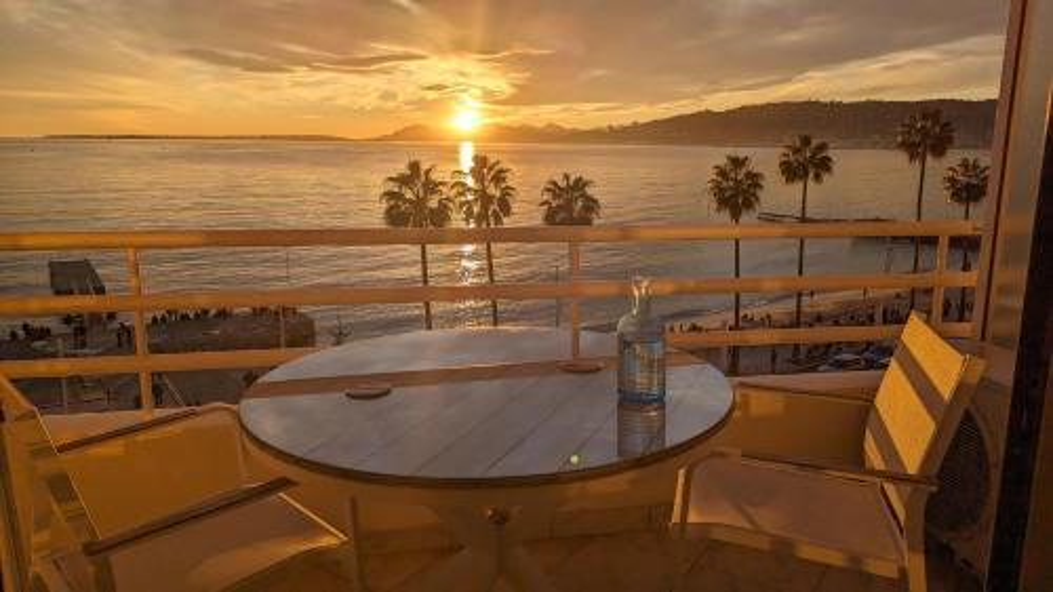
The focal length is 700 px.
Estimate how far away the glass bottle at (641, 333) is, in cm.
150.7
